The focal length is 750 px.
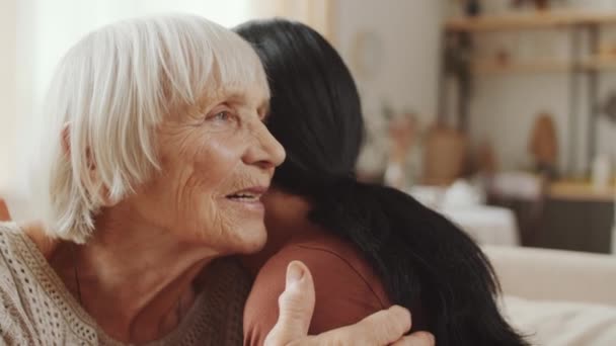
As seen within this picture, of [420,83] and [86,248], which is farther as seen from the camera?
[420,83]

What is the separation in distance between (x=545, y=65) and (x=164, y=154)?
220 inches

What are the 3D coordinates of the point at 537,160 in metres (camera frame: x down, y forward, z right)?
(-0.10, 6.17, 1.88)

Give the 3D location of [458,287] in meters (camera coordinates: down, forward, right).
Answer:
(0.16, 1.03, 0.20)

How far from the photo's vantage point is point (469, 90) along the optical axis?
647cm

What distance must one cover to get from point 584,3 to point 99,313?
19.1ft

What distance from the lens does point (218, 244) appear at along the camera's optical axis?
0.98 meters

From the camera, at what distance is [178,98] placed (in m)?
0.96

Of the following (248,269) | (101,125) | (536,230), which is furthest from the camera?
(536,230)

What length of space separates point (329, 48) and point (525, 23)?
527cm

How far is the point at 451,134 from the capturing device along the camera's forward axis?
233 inches

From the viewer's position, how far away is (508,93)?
6406mm

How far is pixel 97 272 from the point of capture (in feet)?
3.51

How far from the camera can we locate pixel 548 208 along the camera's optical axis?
550 cm

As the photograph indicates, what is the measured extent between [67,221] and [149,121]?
0.60 feet

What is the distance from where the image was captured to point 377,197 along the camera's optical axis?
1.07 metres

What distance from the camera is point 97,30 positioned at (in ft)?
3.33

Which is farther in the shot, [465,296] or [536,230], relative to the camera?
[536,230]

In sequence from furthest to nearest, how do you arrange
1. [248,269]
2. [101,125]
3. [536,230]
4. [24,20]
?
[536,230]
[24,20]
[248,269]
[101,125]

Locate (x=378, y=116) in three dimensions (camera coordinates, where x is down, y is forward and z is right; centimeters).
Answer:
(-40, 536, 50)

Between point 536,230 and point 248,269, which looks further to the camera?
point 536,230

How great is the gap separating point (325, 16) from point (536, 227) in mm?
2052

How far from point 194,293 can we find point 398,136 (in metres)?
3.38
